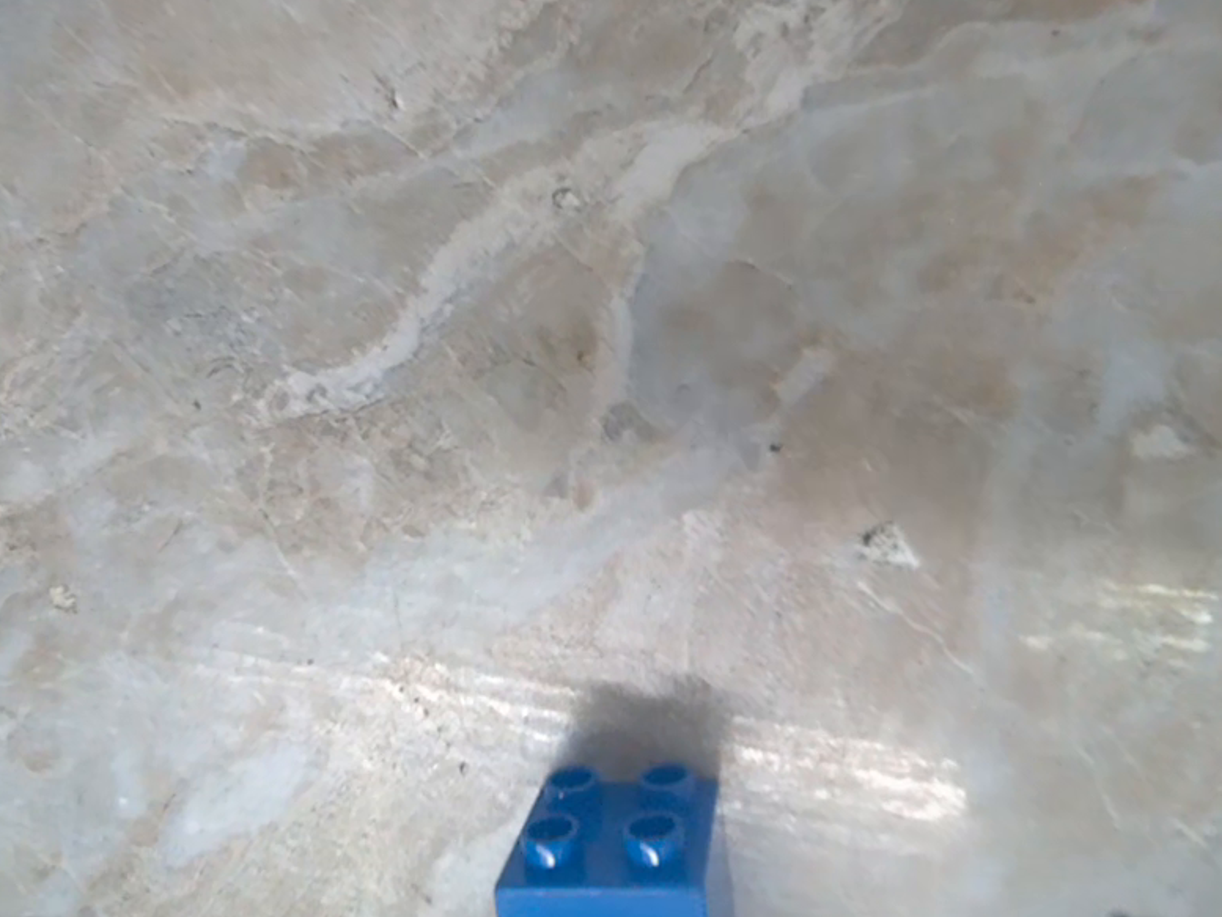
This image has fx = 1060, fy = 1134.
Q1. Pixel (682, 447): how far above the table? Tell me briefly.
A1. Its height is 0 centimetres.

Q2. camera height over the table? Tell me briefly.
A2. It's 17 centimetres up.

